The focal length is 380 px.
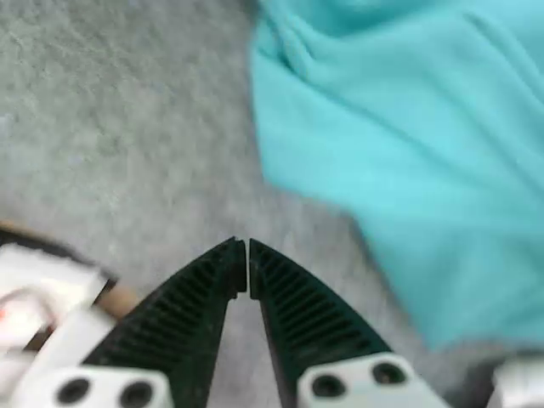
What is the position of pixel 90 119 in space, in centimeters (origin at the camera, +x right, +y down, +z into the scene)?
(-6.9, -3.1, 15.1)

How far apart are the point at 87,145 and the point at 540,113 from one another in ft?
0.539

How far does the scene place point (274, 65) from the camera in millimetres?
129

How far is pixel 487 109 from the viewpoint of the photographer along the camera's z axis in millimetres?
125

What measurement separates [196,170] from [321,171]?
1.97 inches

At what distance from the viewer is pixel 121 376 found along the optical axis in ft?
0.244

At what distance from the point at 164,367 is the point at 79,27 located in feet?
0.378

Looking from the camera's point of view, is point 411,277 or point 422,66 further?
point 411,277

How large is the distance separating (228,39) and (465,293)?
0.463 ft

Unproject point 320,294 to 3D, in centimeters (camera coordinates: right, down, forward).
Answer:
(1.4, 2.6, 10.5)

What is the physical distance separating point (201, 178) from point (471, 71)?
4.05 inches

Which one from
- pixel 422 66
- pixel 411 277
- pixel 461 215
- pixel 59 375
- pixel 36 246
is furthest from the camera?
pixel 36 246

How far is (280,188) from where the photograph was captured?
0.507ft

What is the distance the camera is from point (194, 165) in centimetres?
15.5

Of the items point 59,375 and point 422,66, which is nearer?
point 59,375

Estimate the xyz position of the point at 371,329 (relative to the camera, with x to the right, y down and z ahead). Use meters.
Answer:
(0.024, 0.031, 0.091)

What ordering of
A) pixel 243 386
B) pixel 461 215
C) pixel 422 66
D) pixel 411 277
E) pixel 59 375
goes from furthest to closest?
pixel 243 386, pixel 411 277, pixel 461 215, pixel 422 66, pixel 59 375

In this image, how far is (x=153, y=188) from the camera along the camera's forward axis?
164mm

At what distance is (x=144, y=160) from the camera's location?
0.157 metres

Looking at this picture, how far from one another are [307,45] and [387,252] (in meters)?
0.090

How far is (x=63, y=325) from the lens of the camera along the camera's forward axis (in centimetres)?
18.3

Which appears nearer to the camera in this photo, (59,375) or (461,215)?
(59,375)

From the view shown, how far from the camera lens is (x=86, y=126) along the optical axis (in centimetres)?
15.3
